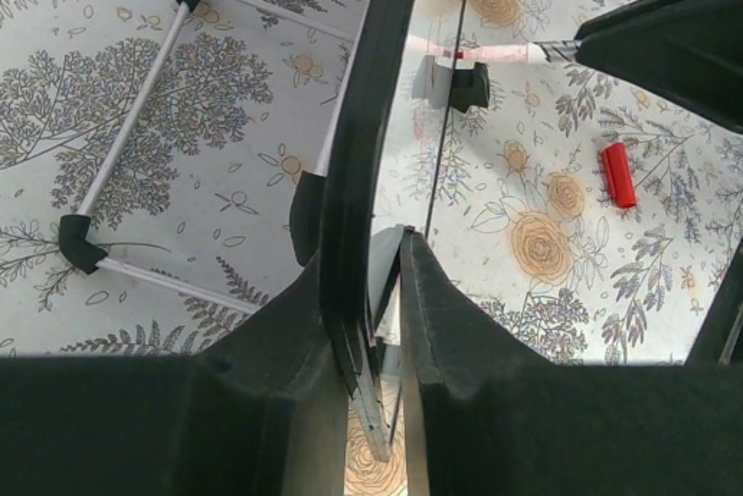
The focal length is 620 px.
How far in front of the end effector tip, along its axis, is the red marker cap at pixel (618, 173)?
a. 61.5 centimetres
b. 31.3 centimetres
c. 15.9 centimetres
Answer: c
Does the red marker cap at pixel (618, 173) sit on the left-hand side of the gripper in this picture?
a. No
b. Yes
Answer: a
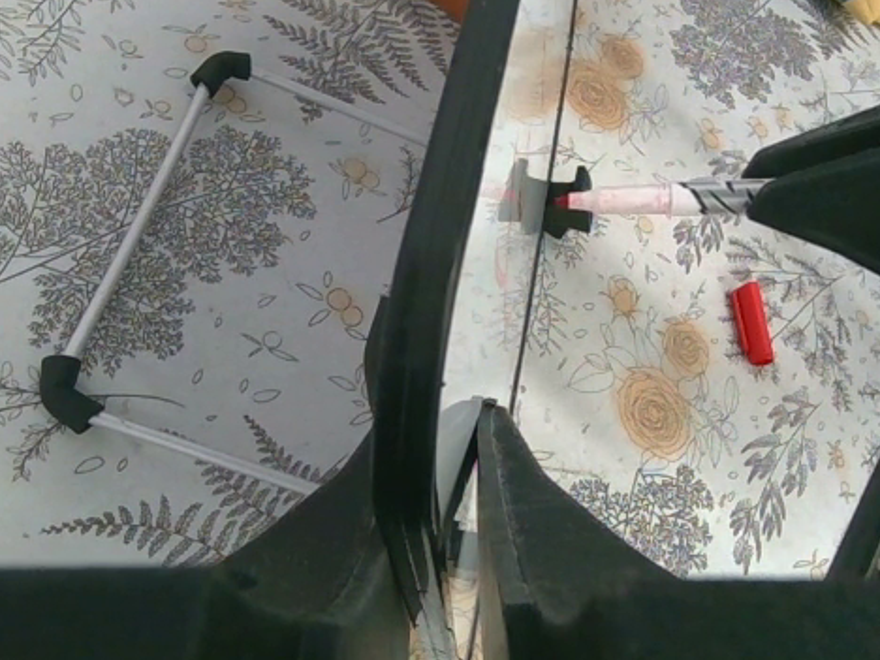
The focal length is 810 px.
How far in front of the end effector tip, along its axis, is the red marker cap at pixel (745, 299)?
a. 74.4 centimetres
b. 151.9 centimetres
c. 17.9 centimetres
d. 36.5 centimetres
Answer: c
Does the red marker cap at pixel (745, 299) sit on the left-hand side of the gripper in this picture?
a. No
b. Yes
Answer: a
